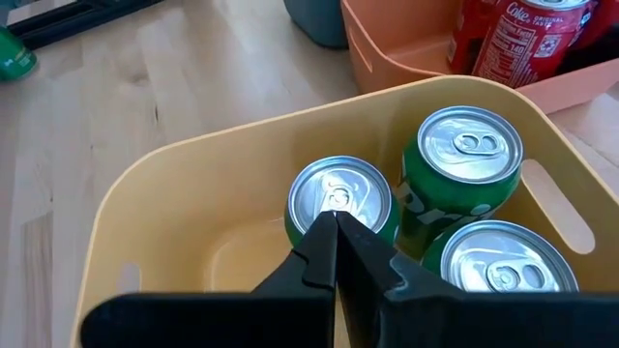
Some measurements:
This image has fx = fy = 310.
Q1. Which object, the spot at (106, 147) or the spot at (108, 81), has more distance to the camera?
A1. The spot at (108, 81)

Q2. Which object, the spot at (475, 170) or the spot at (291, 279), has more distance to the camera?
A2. The spot at (475, 170)

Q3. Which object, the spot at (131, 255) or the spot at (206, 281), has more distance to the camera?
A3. The spot at (206, 281)

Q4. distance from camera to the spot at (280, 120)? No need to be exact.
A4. 21 centimetres

